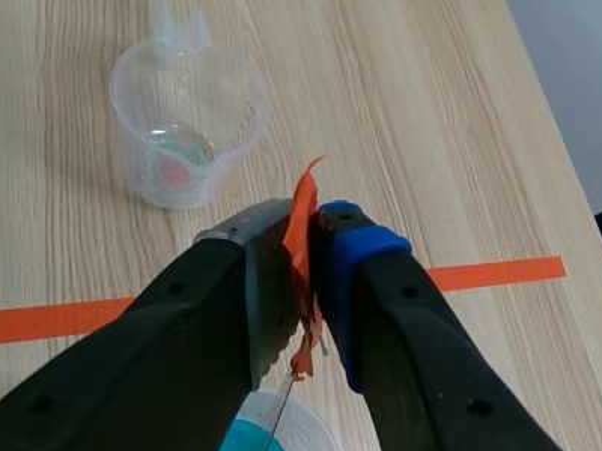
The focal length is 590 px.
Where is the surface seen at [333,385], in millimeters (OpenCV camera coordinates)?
(23, 111, 411)

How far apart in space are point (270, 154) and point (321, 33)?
145mm

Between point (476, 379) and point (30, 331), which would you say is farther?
point (30, 331)

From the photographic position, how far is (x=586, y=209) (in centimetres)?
55.4

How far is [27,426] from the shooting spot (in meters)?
0.063

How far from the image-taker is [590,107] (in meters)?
0.982

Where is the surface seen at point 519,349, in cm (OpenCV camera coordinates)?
(18.0, 10.2, 46.9)

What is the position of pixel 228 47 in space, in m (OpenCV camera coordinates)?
(-0.061, -0.150, 0.501)

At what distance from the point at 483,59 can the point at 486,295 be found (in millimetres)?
261

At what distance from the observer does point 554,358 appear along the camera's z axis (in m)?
0.475

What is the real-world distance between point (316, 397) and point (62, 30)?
0.331 m

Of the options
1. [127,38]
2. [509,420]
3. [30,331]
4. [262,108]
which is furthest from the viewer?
[127,38]

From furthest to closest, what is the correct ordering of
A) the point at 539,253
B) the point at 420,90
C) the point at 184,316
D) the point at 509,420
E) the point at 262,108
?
the point at 420,90, the point at 539,253, the point at 262,108, the point at 184,316, the point at 509,420

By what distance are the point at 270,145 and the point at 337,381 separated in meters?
0.190

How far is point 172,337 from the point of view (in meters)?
0.080

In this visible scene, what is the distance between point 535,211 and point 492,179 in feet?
0.166

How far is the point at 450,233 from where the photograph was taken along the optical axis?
0.494 m

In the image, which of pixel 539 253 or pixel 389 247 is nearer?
pixel 389 247

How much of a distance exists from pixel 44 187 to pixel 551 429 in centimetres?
41.3

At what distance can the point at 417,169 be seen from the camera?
51.1cm

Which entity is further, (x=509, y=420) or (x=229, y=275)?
(x=229, y=275)

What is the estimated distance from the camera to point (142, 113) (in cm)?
44.8

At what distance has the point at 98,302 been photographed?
38.7 cm
